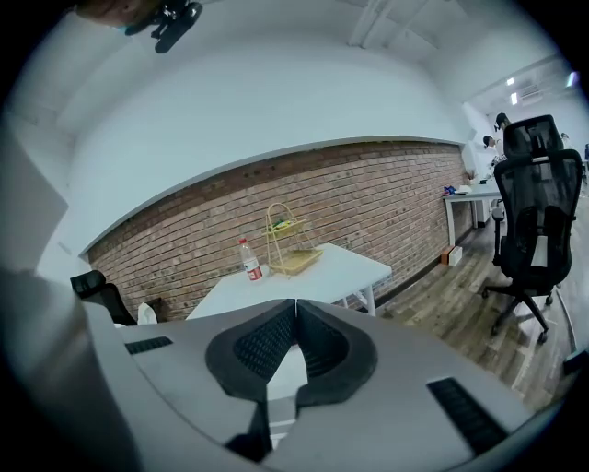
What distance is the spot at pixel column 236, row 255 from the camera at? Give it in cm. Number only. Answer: 92.6
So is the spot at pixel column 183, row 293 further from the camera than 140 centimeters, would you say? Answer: no
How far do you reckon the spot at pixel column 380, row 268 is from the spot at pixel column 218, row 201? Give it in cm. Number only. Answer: 100.7
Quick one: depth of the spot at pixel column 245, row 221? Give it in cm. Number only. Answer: 92.2
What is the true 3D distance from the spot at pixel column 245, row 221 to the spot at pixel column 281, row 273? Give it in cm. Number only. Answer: 45.7
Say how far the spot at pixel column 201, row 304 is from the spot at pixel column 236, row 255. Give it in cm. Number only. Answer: 41.4
